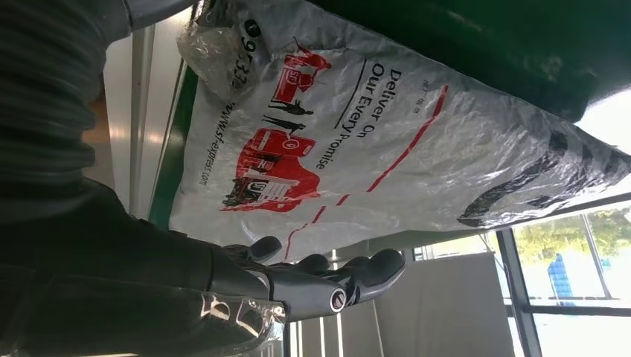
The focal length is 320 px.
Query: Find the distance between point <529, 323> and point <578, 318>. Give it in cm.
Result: 35
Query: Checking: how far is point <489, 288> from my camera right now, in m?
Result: 2.65
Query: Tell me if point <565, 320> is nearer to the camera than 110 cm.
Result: No
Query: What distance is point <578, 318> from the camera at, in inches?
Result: 93
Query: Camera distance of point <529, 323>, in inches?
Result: 103
